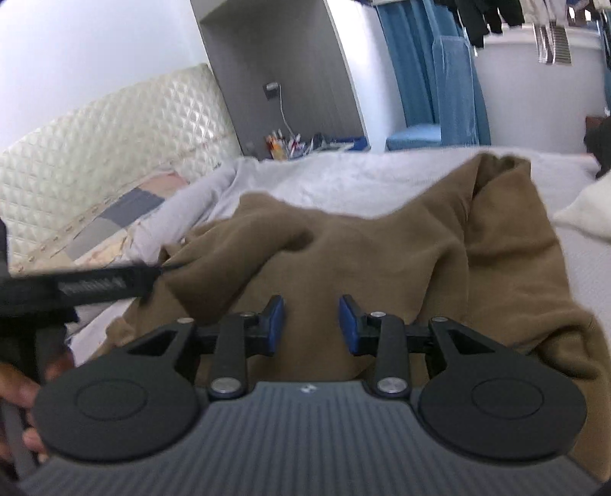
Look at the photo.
The estimated depth of the spot at pixel (223, 361) from the camera is 3 in.
The estimated depth of the spot at pixel (116, 113) from the camera is 30 in.
The estimated depth of the spot at pixel (362, 95) from the camera is 52 in.
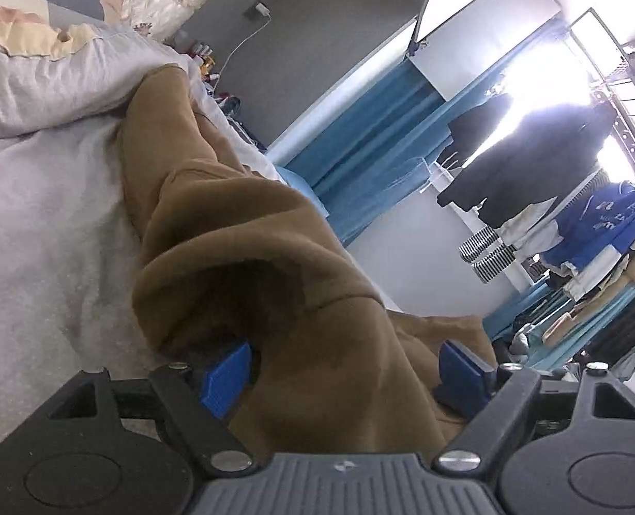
The estimated depth of the spot at pixel (109, 137) from the camera is 17 in.
The estimated depth of the spot at pixel (33, 319) from the camera is 8 in.
The estimated depth of the spot at pixel (83, 251) from the camera is 11 in.
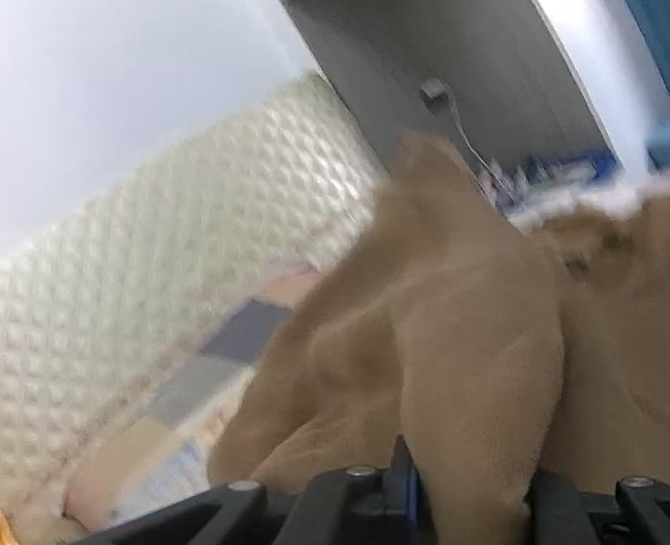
The estimated depth of the spot at pixel (152, 271) from the camera is 43 in.
The estimated depth of the spot at pixel (33, 388) from the camera is 35 in.
The estimated depth of the spot at pixel (543, 192) from the camera is 54 in.
